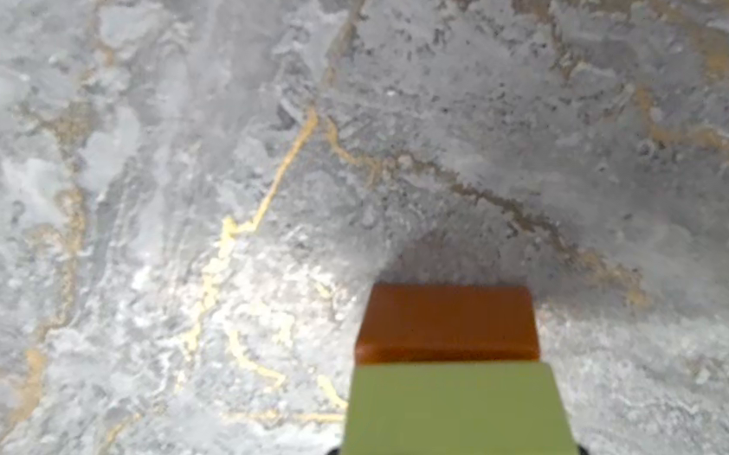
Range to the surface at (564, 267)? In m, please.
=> It's 0.11m away.
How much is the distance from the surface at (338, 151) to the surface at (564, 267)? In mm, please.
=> Roughly 48mm.
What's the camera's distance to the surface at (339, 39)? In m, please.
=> Estimated at 0.10m.
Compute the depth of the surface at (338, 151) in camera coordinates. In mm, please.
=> Roughly 108mm from the viewpoint.
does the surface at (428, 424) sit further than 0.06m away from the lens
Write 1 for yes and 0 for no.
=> 1
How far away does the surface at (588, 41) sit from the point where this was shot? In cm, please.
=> Roughly 9cm.
